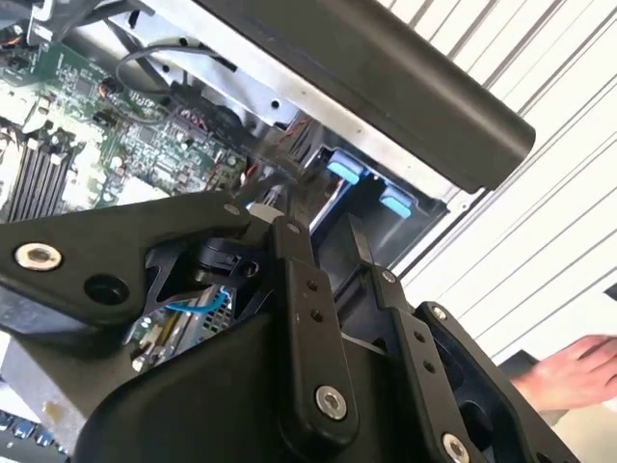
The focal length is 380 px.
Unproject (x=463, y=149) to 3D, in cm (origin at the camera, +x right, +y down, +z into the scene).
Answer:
(6.7, -3.5, 16.3)

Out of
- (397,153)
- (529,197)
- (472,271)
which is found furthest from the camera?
(472,271)

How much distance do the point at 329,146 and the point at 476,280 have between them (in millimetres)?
287

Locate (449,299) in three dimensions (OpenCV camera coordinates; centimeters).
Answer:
(15.5, 7.6, 41.3)

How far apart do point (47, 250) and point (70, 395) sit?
0.026 metres

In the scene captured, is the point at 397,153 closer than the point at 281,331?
No

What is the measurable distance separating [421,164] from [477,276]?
0.269m

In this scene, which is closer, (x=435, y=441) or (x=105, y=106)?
(x=435, y=441)

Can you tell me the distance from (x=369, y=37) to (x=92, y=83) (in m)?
0.263

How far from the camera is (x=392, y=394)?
82 mm

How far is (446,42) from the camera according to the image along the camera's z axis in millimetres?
286

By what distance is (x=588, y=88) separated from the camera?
29.6 centimetres

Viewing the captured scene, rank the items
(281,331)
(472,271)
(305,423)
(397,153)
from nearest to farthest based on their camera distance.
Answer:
(305,423) < (281,331) < (397,153) < (472,271)

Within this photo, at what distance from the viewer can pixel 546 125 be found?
31.3 centimetres

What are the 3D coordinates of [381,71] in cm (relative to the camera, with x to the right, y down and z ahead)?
(2.9, -6.2, 15.0)

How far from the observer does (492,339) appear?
44.2cm

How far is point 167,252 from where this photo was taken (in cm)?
8.9

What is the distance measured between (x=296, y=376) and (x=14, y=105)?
14.95 inches

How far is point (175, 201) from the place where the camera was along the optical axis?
100 mm

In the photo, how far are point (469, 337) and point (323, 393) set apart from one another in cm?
6.2

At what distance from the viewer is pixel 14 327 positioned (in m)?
0.065

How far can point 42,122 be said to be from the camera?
32.8 cm
